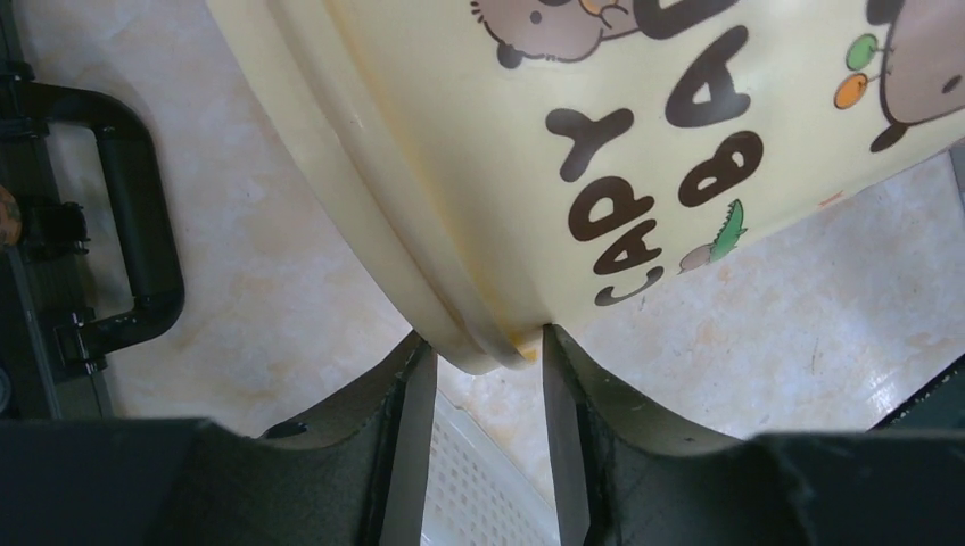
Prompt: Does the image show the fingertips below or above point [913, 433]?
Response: The fingertips appear above point [913, 433] in the image.

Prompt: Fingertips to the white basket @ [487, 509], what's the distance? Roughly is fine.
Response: From the end effector fingertips to the white basket @ [487, 509] it is 8 in.

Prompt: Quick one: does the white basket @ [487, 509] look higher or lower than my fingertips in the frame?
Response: In the frame, the white basket @ [487, 509] appears lower than the fingertips.

